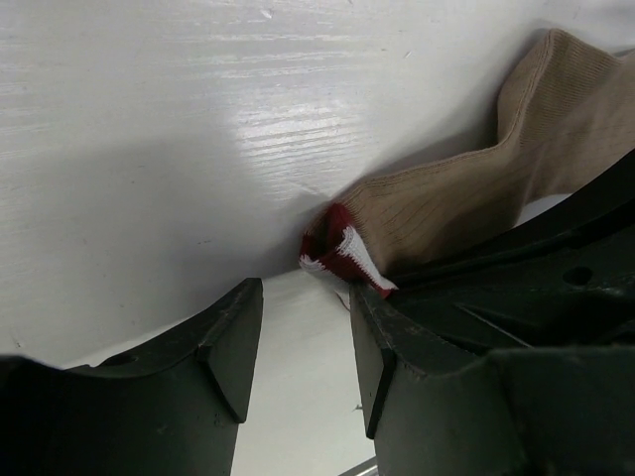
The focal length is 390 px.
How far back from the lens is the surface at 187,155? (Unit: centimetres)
approximately 11.5 centimetres
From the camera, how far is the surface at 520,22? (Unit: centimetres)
approximately 14.8 centimetres
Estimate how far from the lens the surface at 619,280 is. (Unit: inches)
approximately 5.1 inches
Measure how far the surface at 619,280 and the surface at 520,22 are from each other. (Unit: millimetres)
approximately 102 millimetres
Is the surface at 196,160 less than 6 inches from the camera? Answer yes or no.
yes
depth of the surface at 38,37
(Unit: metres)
approximately 0.086 metres
